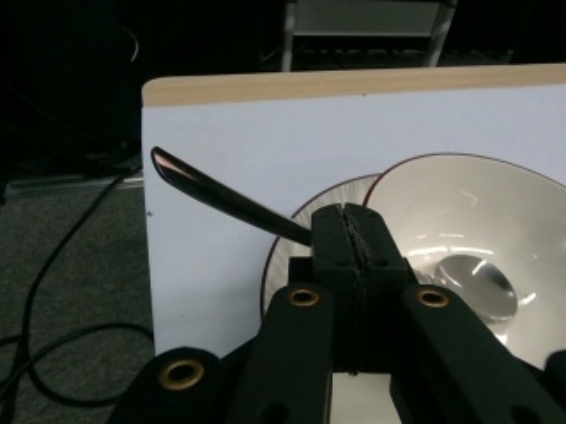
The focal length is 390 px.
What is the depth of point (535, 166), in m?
0.324
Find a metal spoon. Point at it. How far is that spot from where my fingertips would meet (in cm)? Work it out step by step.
Where the fingertips would meet: at (342, 237), depth ~ 11.4 cm
Metal spoon: at (467, 274), depth ~ 17.6 cm
Ahead = object depth - fingertip depth = 17.6 - 11.4 = 6.2 cm
Right of the fingertips ~ 6.3 cm
Down from the fingertips ~ 2.1 cm
Total distance = sqrt(ahead**2 + right**2 + down**2) = sqrt(6.2**2 + 6.3**2 + 2.1**2) = 9.1 cm
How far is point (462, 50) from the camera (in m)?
2.168
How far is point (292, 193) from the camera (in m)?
0.264
